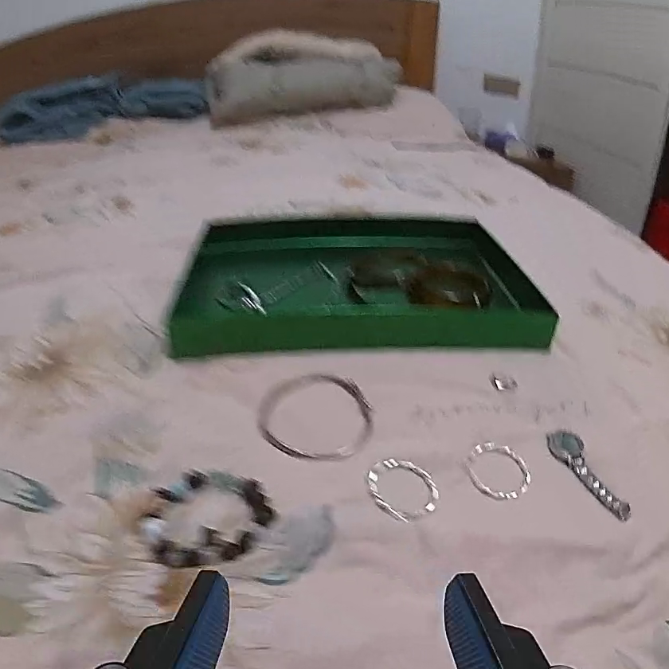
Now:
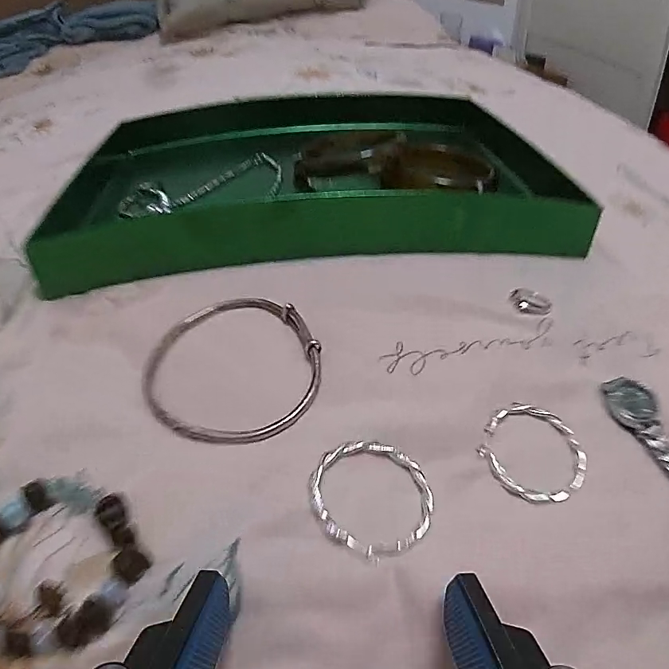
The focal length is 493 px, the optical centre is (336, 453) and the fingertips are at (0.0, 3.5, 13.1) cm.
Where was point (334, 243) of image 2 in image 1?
[377, 339]
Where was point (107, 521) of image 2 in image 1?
[250, 494]
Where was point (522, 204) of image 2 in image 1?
[504, 316]
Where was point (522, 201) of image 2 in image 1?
[505, 312]
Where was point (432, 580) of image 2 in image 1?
[436, 531]
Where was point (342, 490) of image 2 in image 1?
[384, 483]
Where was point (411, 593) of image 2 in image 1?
[424, 537]
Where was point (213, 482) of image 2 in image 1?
[308, 477]
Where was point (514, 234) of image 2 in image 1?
[498, 336]
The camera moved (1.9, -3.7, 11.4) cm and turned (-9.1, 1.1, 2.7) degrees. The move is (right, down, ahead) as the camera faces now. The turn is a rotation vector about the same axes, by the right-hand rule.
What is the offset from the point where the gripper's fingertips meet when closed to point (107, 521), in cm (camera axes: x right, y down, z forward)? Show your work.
In image 1: (250, 494)
Lens distortion: too large to triangulate
Depth ≈ 14.0 cm
Right of the camera ≈ -7.1 cm
Down from the camera ≈ 2.1 cm
From the fingertips = (right, down, depth) - fingertips = (-7.1, 2.1, 14.0) - (0.0, 3.5, 13.1) = (-7.1, -1.4, 0.9) cm
Is that point where the fingertips would close? no
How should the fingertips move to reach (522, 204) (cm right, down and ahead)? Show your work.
In image 1: (504, 316)
Lens distortion: too large to triangulate
Depth ≈ 20.8 cm
Right of the camera ≈ 9.2 cm
Down from the camera ≈ -12.3 cm
From the fingertips = (right, down, depth) - fingertips = (9.2, -12.3, 20.8) - (0.0, 3.5, 13.1) = (9.2, -15.8, 7.7) cm
Is that point where the fingertips would close? no
